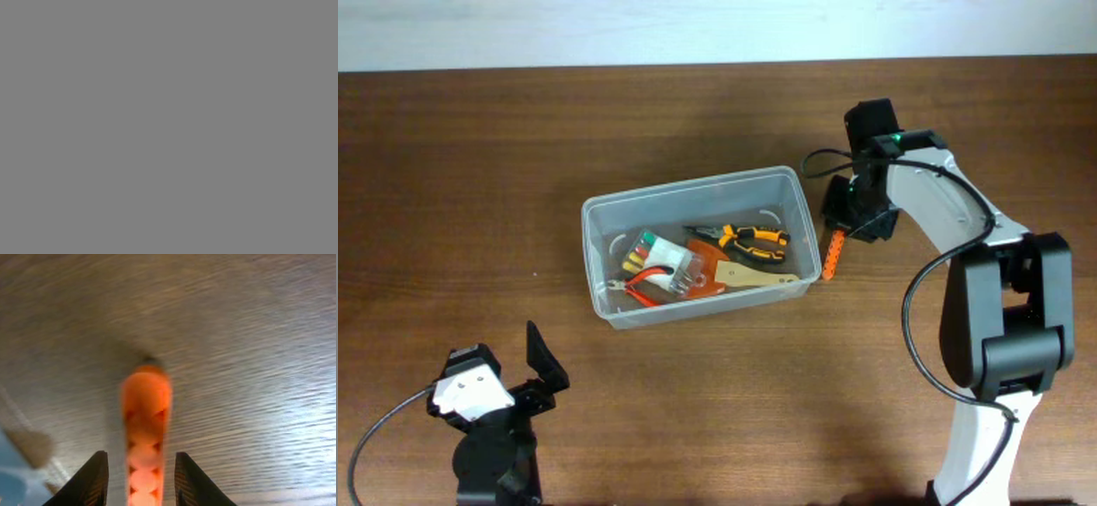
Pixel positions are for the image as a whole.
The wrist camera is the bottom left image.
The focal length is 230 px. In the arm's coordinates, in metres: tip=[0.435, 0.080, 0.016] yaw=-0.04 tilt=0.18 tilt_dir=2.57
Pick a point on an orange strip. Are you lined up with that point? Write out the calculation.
Orange strip: at (147, 430)
Where the gripper would land: (139, 457)
Error right in the picture ≈ 0.003 m
Error up in the picture ≈ 0.014 m
Picture right, in the arm's axes = (cos(yaw), sin(yaw)) = (cos(-0.04), sin(-0.04)) = (0.999, -0.040)
Picture up, in the arm's axes = (-sin(yaw), cos(yaw)) = (0.040, 0.999)
Move = error right × picture right + error up × picture up = 0.003 × (0.999, -0.040) + 0.014 × (0.040, 0.999) = (0.004, 0.014) m
Goal = tip + move = (0.435, 0.080) + (0.004, 0.014) = (0.439, 0.094) m
Distance to move = √(0.004² + 0.014²) = 0.015 m
Lined up (within 0.02 m)? 0.015 < 0.02, so yes
